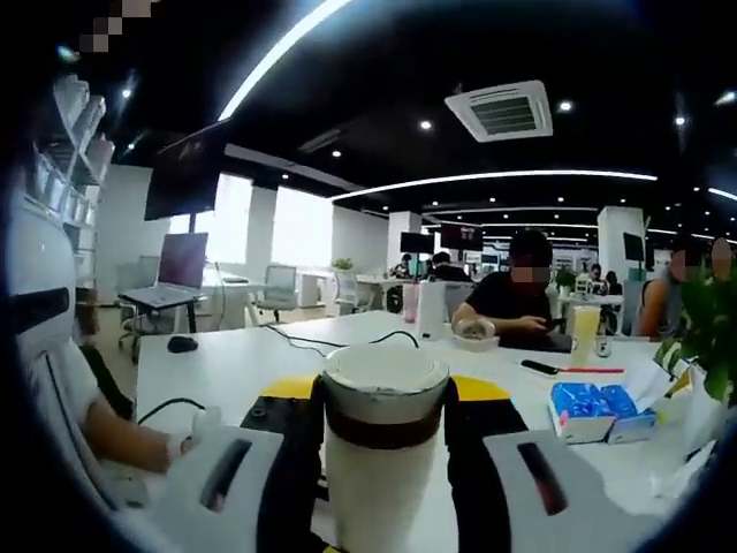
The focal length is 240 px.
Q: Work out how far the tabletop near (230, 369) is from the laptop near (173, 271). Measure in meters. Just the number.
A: 0.650
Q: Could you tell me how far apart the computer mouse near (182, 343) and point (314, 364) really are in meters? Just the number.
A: 0.398
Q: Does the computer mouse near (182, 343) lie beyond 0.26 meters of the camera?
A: Yes
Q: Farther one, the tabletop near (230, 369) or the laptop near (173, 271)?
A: laptop
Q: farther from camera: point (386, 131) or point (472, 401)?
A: point (386, 131)
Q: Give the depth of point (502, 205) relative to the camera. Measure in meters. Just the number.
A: 5.056
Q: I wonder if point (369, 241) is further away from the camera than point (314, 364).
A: Yes
